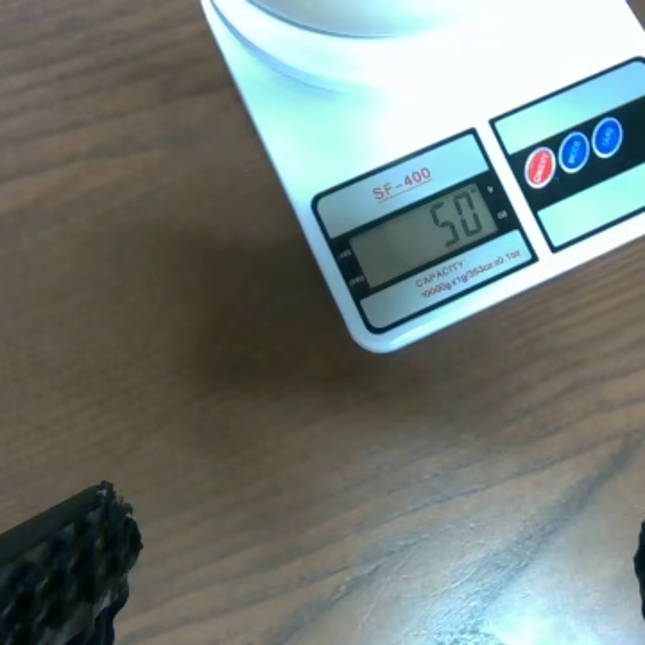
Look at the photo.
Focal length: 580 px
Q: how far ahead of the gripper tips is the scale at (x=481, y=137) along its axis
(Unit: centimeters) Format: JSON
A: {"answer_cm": 15.4}
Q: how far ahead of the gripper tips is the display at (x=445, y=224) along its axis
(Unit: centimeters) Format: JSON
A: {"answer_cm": 13.6}
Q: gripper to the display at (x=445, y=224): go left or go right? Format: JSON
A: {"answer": "right"}
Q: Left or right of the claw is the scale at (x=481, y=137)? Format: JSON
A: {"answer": "right"}
